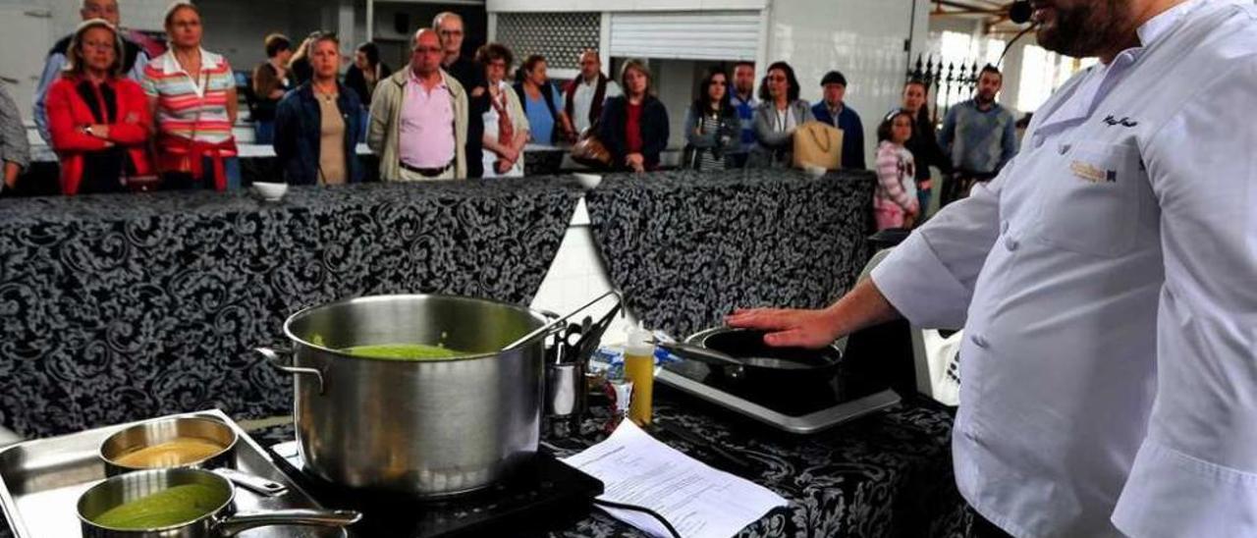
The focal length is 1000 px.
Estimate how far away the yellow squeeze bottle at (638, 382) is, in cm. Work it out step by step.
Edges: (640, 326), (640, 427)
True size ~ 14.5 cm
Size in pixels = 427 - 326 = 101 px
Depth = focal length * true size / size in pixels = 1000 * 14.5 / 101 = 143.6 cm
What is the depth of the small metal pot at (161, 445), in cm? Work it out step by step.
Edges: (99, 449), (238, 439)
True size ~ 15.9 cm
Size in pixels = sqrt((238 - 99)**2 + (449 - 439)**2) = 139 px
Depth = focal length * true size / size in pixels = 1000 * 15.9 / 139 = 114.4 cm
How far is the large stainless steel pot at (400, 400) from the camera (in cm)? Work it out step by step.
Edges: (255, 349), (544, 348)
True size ~ 29.0 cm
Size in pixels = sqrt((544 - 255)**2 + (349 - 348)**2) = 289 px
Depth = focal length * true size / size in pixels = 1000 * 29.0 / 289 = 100.3 cm
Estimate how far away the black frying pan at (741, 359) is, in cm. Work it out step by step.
Edges: (662, 343), (838, 366)
True size ~ 26.3 cm
Size in pixels = sqrt((838 - 662)**2 + (366 - 343)**2) = 177 px
Depth = focal length * true size / size in pixels = 1000 * 26.3 / 177 = 148.6 cm
